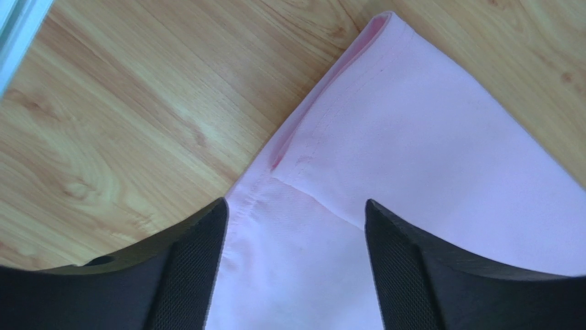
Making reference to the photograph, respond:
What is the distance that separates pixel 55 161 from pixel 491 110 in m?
0.306

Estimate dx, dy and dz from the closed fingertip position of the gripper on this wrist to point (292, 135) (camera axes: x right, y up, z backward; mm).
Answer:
(-2, 41, -55)

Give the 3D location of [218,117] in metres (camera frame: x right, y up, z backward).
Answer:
(-0.053, 0.034, -0.200)

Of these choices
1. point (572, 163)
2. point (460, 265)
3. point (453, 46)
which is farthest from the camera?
point (572, 163)

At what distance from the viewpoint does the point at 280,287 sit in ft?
0.816

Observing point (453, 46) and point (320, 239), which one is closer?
point (453, 46)

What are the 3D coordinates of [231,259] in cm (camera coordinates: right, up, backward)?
(-5.3, -7.4, -23.8)

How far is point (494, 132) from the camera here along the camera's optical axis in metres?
0.207

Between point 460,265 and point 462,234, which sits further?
point 462,234

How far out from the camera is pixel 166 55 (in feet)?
0.610

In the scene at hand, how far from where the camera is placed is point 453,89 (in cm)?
19.6

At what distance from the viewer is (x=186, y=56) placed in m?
0.186

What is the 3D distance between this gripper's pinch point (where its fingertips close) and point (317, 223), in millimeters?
84

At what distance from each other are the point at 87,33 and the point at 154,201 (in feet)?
0.382

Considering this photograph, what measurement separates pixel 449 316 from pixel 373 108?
0.499 ft

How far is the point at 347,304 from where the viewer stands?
0.256 meters

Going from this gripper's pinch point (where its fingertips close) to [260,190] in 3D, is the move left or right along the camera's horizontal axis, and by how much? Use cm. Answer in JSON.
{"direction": "left", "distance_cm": 2.6}

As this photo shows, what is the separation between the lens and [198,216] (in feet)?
0.386

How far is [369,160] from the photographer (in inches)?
8.35

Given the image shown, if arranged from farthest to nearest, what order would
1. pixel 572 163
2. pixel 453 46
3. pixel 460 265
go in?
1. pixel 572 163
2. pixel 453 46
3. pixel 460 265

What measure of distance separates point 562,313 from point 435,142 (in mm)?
180

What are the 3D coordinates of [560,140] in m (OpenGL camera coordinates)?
(0.188, 0.019, -0.210)

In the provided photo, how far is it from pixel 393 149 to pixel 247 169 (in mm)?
104

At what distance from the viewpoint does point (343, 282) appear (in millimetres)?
248

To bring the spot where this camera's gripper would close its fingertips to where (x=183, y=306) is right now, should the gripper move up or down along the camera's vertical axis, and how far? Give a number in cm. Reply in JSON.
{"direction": "down", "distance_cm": 2.5}

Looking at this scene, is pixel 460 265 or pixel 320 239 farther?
pixel 320 239

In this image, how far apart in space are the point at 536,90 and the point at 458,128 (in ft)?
0.181
